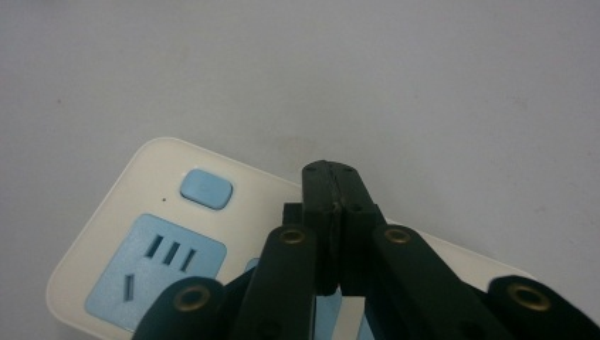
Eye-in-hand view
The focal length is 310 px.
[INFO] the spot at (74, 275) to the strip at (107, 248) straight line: 1.2 centimeters.
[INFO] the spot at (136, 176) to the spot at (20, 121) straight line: 8.8 centimeters.
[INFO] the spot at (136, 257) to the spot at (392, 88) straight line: 15.1 centimeters.
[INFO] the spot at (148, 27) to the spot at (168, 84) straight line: 4.4 centimeters.
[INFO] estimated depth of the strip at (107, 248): 10.2 centimeters.
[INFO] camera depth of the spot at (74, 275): 9.8 centimeters.
